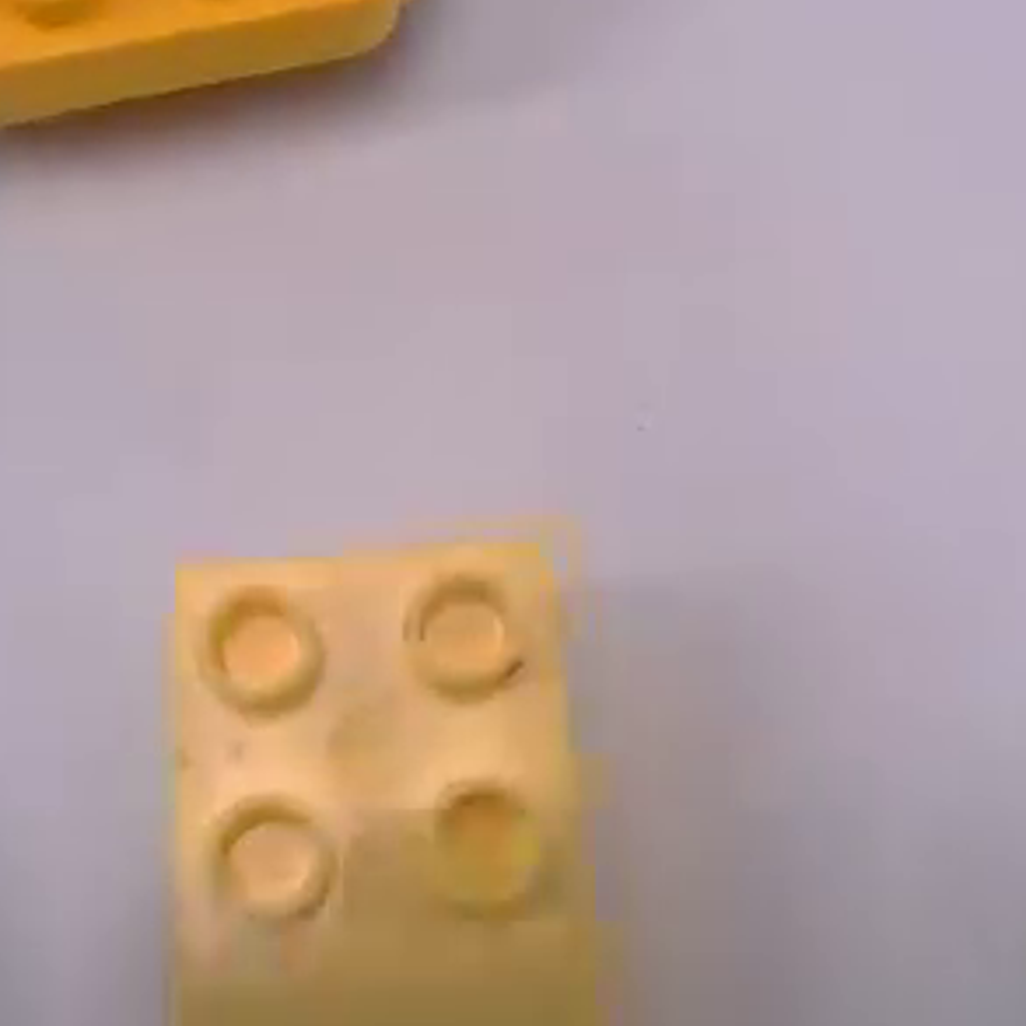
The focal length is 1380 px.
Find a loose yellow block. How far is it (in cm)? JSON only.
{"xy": [386, 922], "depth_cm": 10.1}
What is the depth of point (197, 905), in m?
0.100
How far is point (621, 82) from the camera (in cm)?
15.5
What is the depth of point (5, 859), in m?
0.122
